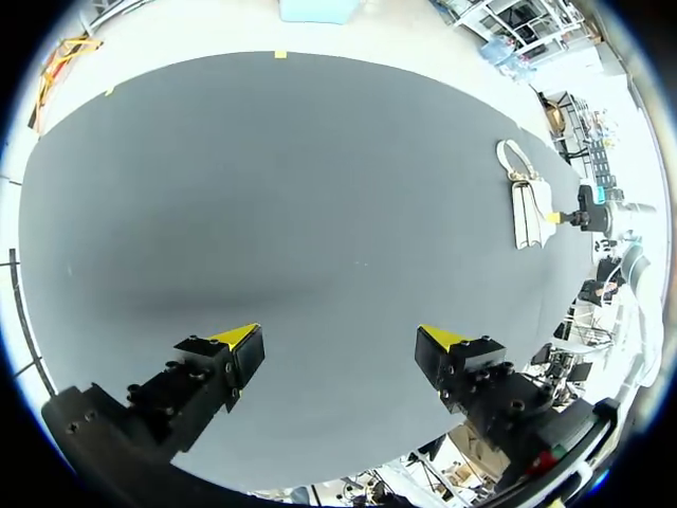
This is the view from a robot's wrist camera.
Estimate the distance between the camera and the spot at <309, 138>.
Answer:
about 221mm
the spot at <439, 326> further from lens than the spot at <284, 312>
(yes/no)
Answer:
yes
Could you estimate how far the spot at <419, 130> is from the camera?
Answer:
about 265mm
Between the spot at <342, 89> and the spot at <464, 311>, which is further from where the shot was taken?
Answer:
the spot at <464, 311>
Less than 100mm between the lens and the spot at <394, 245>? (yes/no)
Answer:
no
